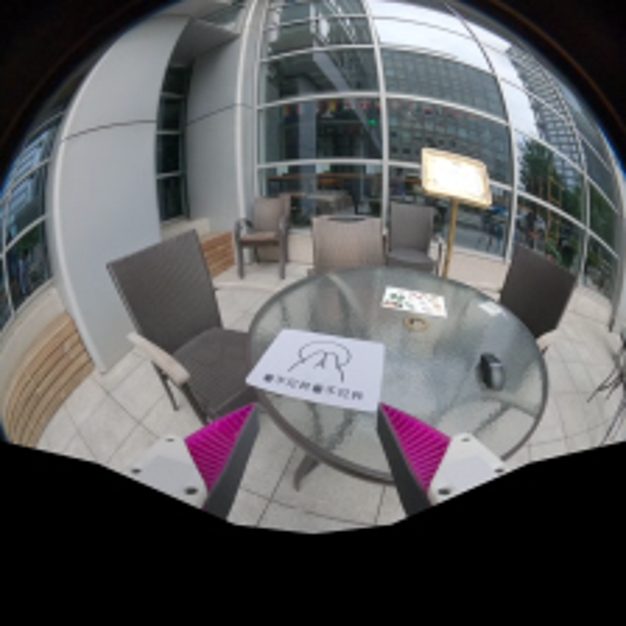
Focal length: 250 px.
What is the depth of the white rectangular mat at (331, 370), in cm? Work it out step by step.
Actual size ~ 26.4 cm
Endpoints: (261, 360), (380, 378)
Size in pixels = sqrt((380 - 261)**2 + (378 - 360)**2) = 120 px
Depth = focal length * actual size / size in pixels = 250 * 26.4 / 120 = 55.0 cm
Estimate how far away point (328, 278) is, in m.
0.948
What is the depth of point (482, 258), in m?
2.550
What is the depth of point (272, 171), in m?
3.266
